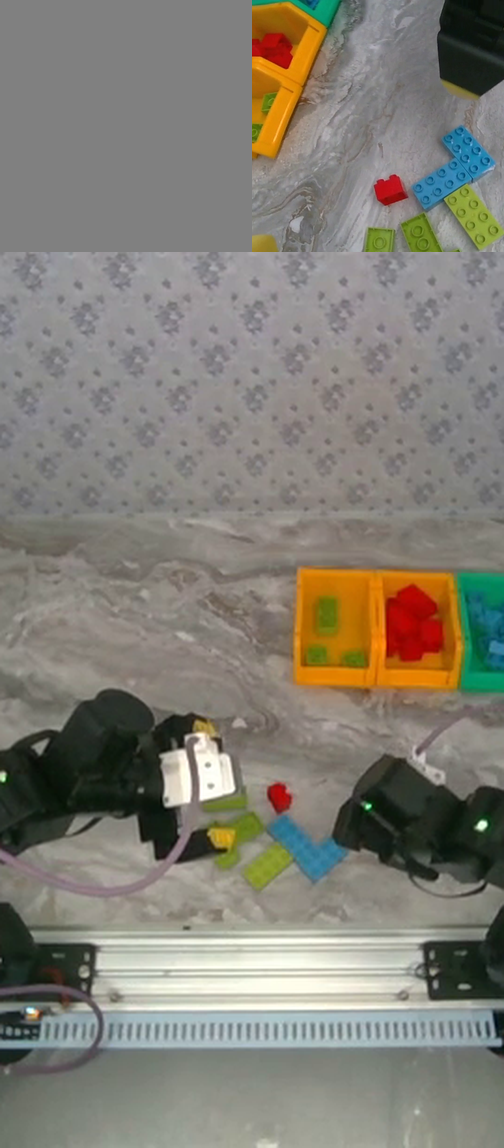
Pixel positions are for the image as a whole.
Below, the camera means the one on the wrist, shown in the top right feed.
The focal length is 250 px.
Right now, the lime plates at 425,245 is 0.190m from the gripper tips.
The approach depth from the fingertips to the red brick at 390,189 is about 0.172m.
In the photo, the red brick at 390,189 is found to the left of the gripper.
